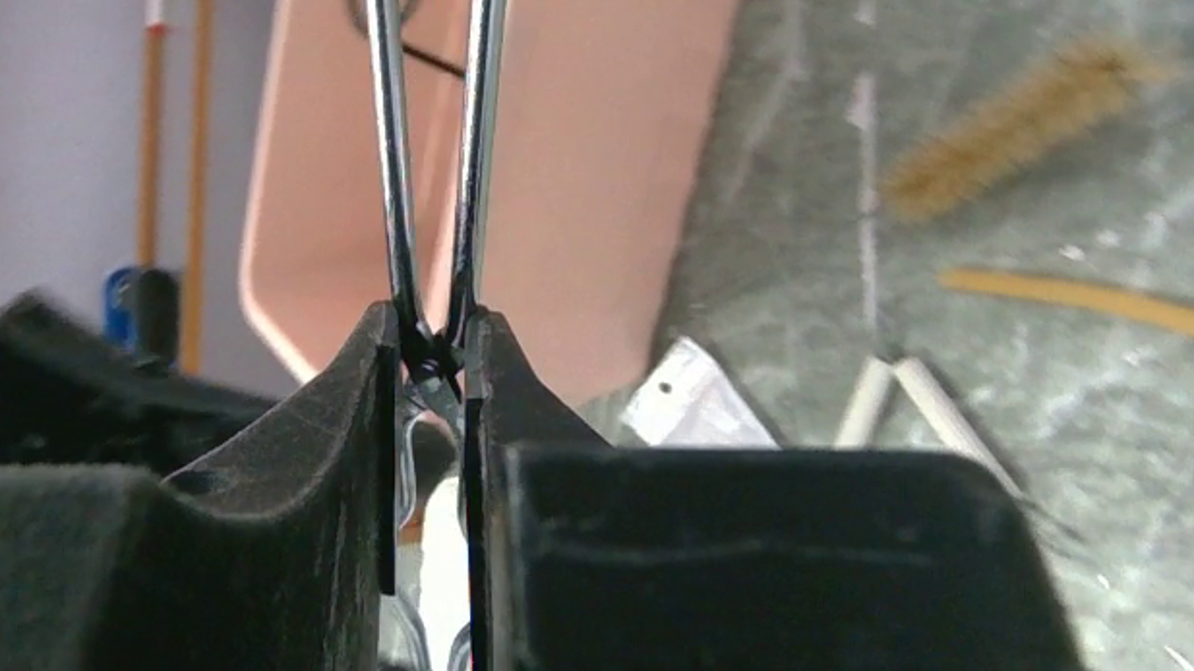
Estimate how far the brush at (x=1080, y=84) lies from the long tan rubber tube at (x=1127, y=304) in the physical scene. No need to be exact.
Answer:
The direct distance between the long tan rubber tube at (x=1127, y=304) and the brush at (x=1080, y=84) works out to 7 cm.
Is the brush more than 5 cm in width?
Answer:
No
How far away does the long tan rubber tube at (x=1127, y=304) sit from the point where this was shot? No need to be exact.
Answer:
In this image, the depth of the long tan rubber tube at (x=1127, y=304) is roughly 25 cm.
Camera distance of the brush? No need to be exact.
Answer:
The z-distance from the camera to the brush is 26 cm.
